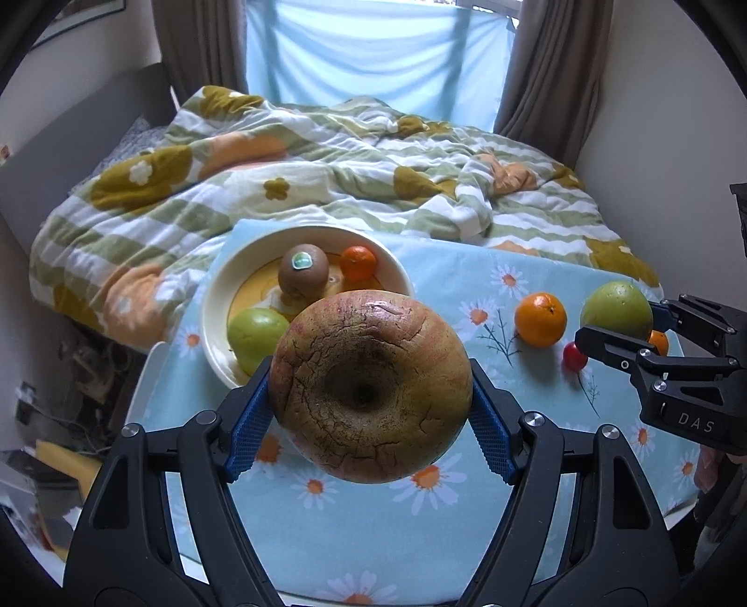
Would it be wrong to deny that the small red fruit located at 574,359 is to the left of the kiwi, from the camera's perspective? no
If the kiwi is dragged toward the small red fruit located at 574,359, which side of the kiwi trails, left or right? left
